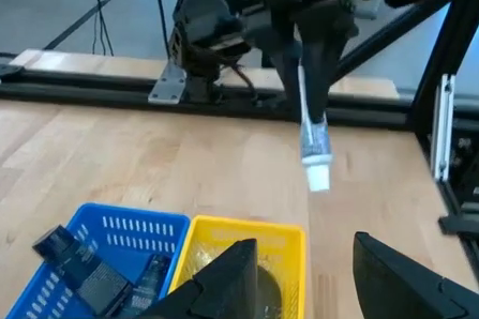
How far forward along the tool axis does the yellow basket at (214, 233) sit relative to the gripper's fingertips? Reply in plain English.
21.5 cm or so.

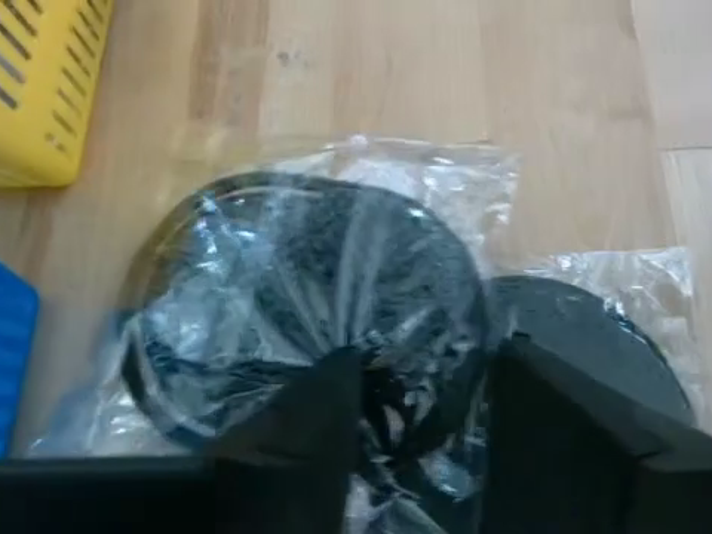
How far forward along the tool axis does the yellow basket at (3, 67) sit relative to the gripper's fingertips? Reply in plain English.
1.8 cm or so.

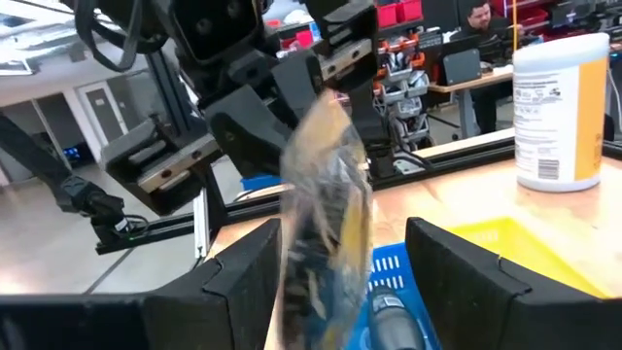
How far forward along the tool axis does the blue basket at (392, 272) sit relative to the gripper's fingertips? Reply in plain English.
20.3 cm or so.

